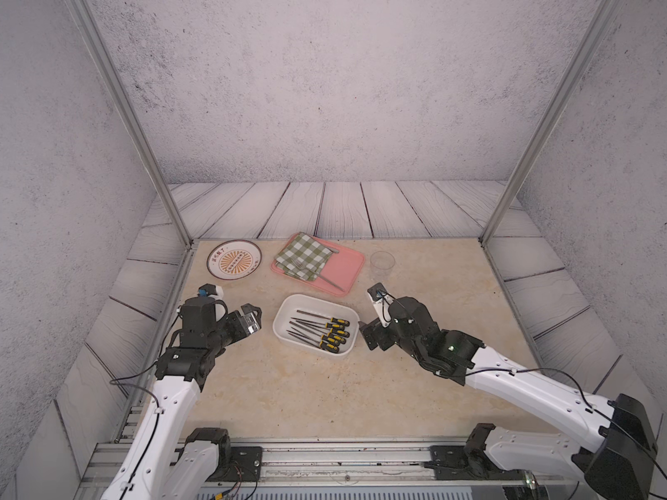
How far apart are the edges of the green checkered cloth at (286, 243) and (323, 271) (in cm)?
18.6
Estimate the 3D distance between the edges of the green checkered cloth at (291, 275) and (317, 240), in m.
0.175
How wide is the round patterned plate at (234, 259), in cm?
20.2
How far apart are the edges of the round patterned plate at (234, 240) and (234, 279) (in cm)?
16.7
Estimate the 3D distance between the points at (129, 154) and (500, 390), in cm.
106.7
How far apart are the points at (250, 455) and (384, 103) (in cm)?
98.5
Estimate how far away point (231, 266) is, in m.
1.152
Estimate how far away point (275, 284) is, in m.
1.105
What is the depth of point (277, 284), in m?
1.096
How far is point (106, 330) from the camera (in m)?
0.806
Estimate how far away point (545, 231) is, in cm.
95.1
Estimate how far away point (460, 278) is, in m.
1.120
